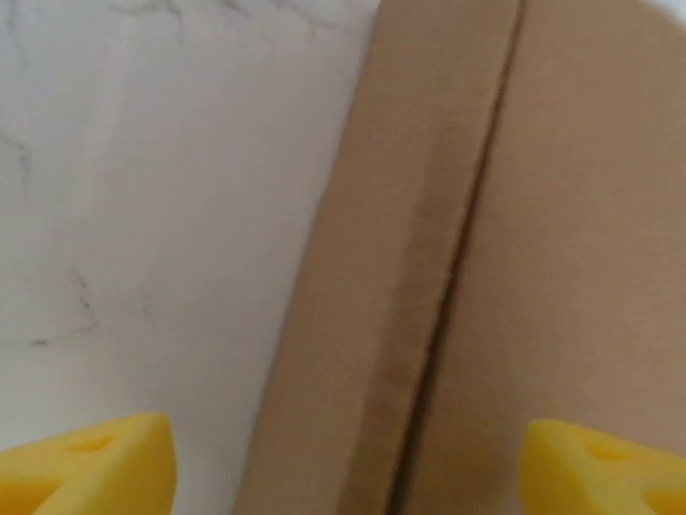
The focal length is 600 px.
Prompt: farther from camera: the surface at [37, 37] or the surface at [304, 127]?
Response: The surface at [304, 127].

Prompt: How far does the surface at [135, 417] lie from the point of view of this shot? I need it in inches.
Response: 3.4 in.

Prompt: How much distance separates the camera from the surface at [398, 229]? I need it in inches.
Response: 4.0 in.

